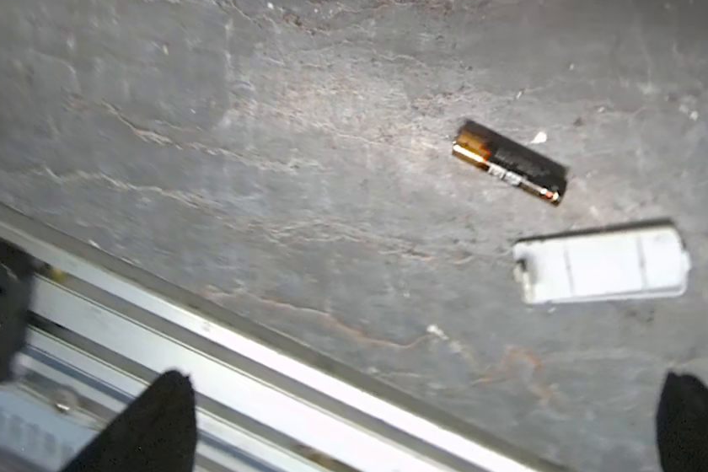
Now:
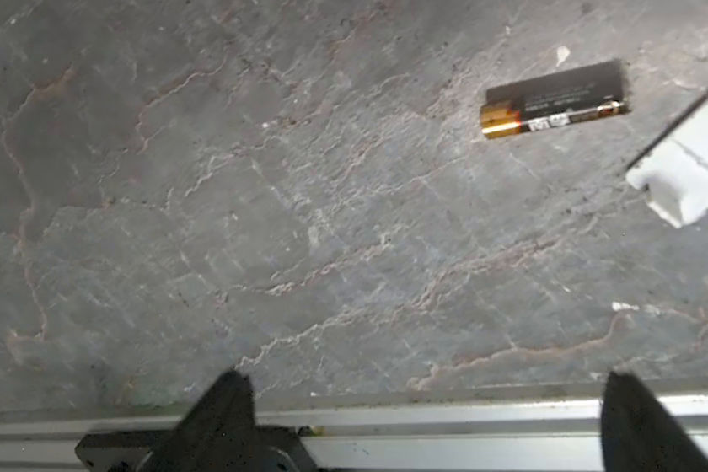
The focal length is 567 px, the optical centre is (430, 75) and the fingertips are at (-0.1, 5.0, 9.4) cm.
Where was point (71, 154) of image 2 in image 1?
out of view
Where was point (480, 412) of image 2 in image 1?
[245, 347]
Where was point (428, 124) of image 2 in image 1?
[408, 109]
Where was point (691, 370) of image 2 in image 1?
[446, 405]
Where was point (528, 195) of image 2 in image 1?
[436, 210]
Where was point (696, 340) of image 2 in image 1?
[467, 385]
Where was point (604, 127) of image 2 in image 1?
[528, 203]
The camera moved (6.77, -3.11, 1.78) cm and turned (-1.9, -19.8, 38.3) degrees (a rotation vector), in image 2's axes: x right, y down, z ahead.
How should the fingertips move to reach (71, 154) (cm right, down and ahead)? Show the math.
Match in image 1: out of view, so can't triangulate
Estimated depth ≈ 26.1 cm
Right of the camera ≈ -16.5 cm
Down from the camera ≈ 3.4 cm
Offset = (right, down, depth) - fingertips = (-16.5, 3.4, 26.1) - (-0.1, 5.0, 9.4) = (-16.4, -1.6, 16.7) cm
Between the fingers? no
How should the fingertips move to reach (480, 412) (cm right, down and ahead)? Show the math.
Match in image 1: (245, 347)
Lens distortion: small, but non-square pixels can throw off triangulation
Estimated depth ≈ 24.5 cm
Right of the camera ≈ 2.2 cm
Down from the camera ≈ 13.6 cm
Offset = (right, down, depth) - fingertips = (2.2, 13.6, 24.5) - (-0.1, 5.0, 9.4) = (2.3, 8.6, 15.1) cm
Between the fingers? no
